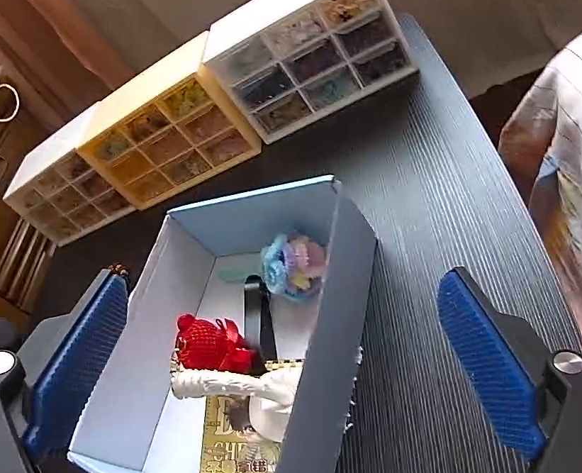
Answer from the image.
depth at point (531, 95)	0.432 meters.
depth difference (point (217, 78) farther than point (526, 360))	0.320 meters.
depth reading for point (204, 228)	0.360 meters.
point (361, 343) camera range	0.278 meters.
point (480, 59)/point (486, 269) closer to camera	Point (486, 269).
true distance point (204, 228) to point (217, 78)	0.151 meters.
